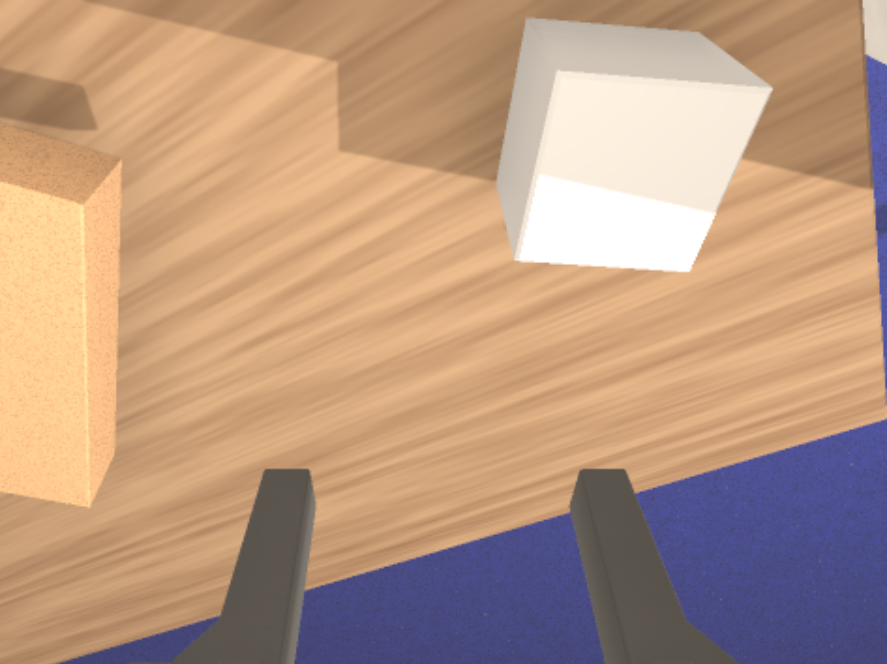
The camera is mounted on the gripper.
Question: how much to nudge the hand left or right for the cube @ (x=621, y=143)
I need it in cm. Tell me briefly.
Answer: Should be 4.9 cm to the right.

Question: Under 30 cm from my fingertips to the box @ (x=19, y=308)? Write 1 for yes and 0 for no.
Answer: 1

Question: From the wrist camera view, is the spot at (x=869, y=404) on the gripper's left side? Write 1 for yes and 0 for no.
Answer: 0

Question: left/right distance from the fingertips to the spot at (x=377, y=27)
I need it in cm. Tell me briefly.
Answer: Best guess: 1.8 cm to the left.

